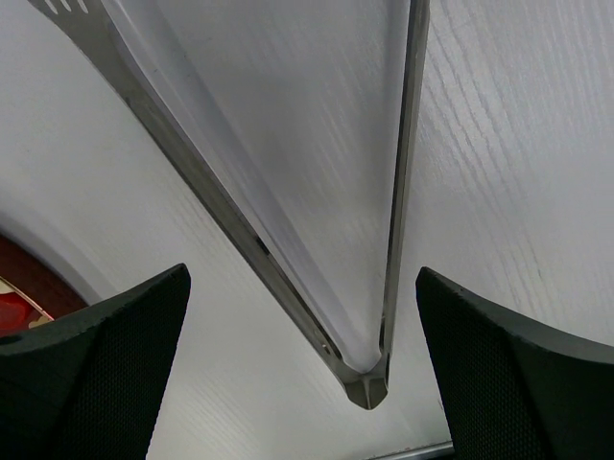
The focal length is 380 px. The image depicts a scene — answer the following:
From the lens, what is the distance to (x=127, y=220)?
0.19 metres

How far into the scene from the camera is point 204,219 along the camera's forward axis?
0.600ft

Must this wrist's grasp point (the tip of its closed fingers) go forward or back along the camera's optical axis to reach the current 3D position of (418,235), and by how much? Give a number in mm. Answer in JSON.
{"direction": "forward", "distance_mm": 27}

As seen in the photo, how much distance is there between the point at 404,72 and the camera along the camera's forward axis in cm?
14.5

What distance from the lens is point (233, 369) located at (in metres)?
0.23

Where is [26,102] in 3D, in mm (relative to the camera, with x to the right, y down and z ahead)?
(-124, -56, 163)

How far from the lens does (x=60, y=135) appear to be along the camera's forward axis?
0.17m

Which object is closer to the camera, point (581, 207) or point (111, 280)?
point (581, 207)

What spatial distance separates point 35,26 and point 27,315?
0.14 metres

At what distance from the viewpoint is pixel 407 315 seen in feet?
0.65

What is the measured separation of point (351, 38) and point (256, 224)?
0.09m

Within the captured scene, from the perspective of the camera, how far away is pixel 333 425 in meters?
0.24

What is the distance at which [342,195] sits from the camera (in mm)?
170

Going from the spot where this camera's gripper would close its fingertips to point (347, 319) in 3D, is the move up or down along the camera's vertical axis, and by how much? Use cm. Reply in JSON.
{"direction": "down", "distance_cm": 3.1}

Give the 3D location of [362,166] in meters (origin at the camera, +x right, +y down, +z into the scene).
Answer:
(0.023, -0.028, 0.164)

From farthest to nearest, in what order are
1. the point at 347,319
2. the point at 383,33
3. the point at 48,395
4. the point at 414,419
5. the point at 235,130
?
1. the point at 414,419
2. the point at 347,319
3. the point at 235,130
4. the point at 383,33
5. the point at 48,395

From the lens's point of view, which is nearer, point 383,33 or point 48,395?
point 48,395

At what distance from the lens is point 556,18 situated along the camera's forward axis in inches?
5.21

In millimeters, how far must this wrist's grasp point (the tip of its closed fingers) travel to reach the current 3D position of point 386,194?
54

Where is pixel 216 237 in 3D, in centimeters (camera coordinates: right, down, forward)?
(-4.6, 0.4, 18.6)

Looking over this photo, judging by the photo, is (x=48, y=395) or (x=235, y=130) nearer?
(x=48, y=395)

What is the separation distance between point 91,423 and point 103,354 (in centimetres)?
1.5

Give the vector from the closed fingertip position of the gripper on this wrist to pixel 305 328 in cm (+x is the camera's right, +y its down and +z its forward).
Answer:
(0.1, 3.7, 5.9)

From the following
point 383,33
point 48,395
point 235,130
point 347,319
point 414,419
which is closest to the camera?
point 48,395

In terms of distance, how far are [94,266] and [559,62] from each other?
9.20 inches

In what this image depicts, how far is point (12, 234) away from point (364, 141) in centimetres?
18.8

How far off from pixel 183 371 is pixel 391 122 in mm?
191
